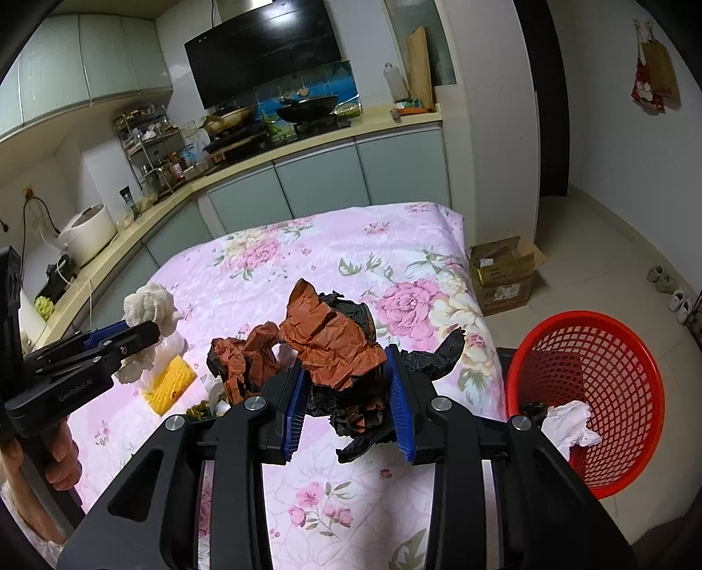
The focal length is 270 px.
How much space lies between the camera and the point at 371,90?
1271mm

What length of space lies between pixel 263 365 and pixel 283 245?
28.2 centimetres

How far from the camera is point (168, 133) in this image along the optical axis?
1154 millimetres

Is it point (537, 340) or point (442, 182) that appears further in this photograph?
point (442, 182)

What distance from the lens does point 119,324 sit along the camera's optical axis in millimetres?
164

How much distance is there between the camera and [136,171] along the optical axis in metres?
1.064

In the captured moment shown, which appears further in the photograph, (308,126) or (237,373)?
(308,126)

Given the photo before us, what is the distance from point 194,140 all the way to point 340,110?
37.54 inches

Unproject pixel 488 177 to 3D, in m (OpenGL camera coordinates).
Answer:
(0.518, 0.406, -0.838)

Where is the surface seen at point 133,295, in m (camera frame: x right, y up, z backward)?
(-0.173, -0.006, -0.167)

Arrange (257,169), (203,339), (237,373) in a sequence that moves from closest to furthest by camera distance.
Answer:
(237,373), (203,339), (257,169)

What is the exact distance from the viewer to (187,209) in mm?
1052

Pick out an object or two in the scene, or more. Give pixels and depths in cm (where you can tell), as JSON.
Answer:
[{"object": "counter", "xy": [307, 145], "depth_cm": 101.5}, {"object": "red mesh basket", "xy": [615, 350]}, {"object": "wok", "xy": [307, 108], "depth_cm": 103.5}, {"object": "cardboard box", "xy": [499, 272], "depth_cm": 92.0}, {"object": "yellow sponge", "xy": [171, 383], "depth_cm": 26.2}, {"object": "black hood", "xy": [263, 60]}]

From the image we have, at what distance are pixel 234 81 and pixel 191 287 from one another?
1.388 meters

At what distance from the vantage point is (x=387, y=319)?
0.276m

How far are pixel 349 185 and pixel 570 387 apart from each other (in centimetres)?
109.5

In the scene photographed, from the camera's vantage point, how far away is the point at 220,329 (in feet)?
1.114

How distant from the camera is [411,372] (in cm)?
9.4
